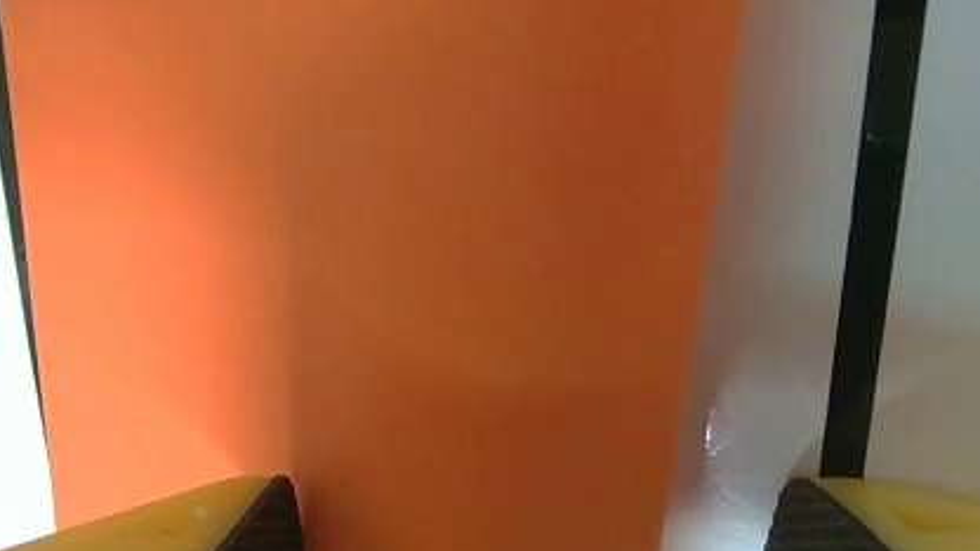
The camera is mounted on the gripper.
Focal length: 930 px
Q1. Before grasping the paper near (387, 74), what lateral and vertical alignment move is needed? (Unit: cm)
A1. Aligning the claw with the paper near (387, 74) in the end effector's frame takes 1.5 centimeters to the left and 4.2 centimeters up.

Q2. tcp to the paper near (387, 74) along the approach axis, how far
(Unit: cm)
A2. Along where the gripper points, the separation between its tips and the paper near (387, 74) is 1.4 centimeters.

